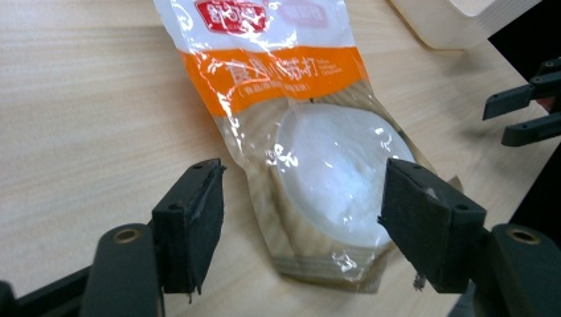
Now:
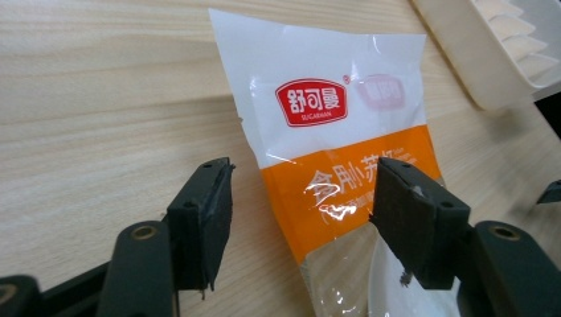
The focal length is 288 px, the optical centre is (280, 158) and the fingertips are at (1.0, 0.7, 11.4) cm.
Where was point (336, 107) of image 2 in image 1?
[256, 21]
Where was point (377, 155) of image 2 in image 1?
[298, 60]
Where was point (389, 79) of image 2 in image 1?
[310, 5]
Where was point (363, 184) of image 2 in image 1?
[282, 78]
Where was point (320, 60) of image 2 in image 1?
out of view
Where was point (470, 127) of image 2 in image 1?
[418, 62]
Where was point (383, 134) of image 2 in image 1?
[304, 45]
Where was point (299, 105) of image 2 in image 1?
[219, 16]
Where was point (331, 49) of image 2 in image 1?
out of view
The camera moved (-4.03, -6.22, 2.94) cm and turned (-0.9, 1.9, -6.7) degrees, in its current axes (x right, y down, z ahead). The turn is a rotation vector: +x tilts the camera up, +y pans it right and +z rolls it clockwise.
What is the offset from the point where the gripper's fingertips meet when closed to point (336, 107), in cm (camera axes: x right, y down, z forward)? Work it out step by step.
Match in image 1: (256, 21)
Lens distortion: small
Corrected for the turn = (256, 21) rotated by (0.9, -1.9, 6.7) degrees = (263, 13)
Parallax in y = 13 - 107 = -94 px
Pixels from centre = 13 - 158 = -145 px
Depth = (focal length · move down - pixels from centre · move ahead) / parallax = (288 · (-6.22) - (-145) · 2.94) / (-94) = (-1791.36 - (-426.3)) / (-94) = -1365.06 / (-94) = 14.5 cm
Right of the camera = (x - centre x) · depth / focal length = (336 - 280) · 14.5 / 288 = 2.8 cm
Down from the camera = (y - centre y) · depth / focal length = (107 - 158) · 14.5 / 288 = -2.6 cm
From the fingertips = (right, down, depth) - fingertips = (2.8, -2.6, 14.5) - (1.0, 0.7, 11.4) = (1.8, -3.3, 3.1) cm
Between the fingers? no
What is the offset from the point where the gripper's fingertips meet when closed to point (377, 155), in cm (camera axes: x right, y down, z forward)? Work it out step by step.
Match in image 1: (298, 60)
Lens distortion: small
Corrected for the turn = (298, 60) rotated by (0.9, -1.9, 6.7) degrees = (300, 57)
Parallax in y = 57 - 155 = -98 px
Pixels from centre = 57 - 158 = -101 px
Depth = (focal length · move down - pixels from centre · move ahead) / parallax = (288 · (-6.22) - (-101) · 2.94) / (-98) = (-1791.36 - (-296.94)) / (-98) = -1494.42 / (-98) = 15.2 cm
Right of the camera = (x - centre x) · depth / focal length = (377 - 280) · 15.2 / 288 = 5.1 cm
Down from the camera = (y - centre y) · depth / focal length = (155 - 158) · 15.2 / 288 = -0.2 cm
From the fingertips = (right, down, depth) - fingertips = (5.1, -0.2, 15.2) - (1.0, 0.7, 11.4) = (4.1, -0.9, 3.8) cm
Between the fingers? no
